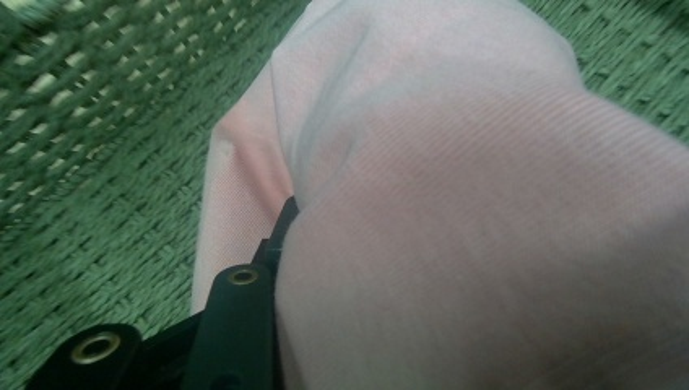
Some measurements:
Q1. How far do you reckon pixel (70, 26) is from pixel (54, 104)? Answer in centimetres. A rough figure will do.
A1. 3 centimeters

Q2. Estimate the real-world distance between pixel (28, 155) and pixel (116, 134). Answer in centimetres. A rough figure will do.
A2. 3 centimeters

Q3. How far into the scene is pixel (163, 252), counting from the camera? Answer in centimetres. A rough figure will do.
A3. 16 centimeters

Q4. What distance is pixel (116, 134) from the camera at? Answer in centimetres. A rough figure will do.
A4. 17 centimeters

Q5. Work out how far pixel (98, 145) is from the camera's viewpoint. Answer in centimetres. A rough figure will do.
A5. 17 centimeters

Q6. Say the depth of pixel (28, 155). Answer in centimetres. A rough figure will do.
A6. 14 centimeters

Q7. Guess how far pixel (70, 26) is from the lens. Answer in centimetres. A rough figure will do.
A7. 12 centimeters

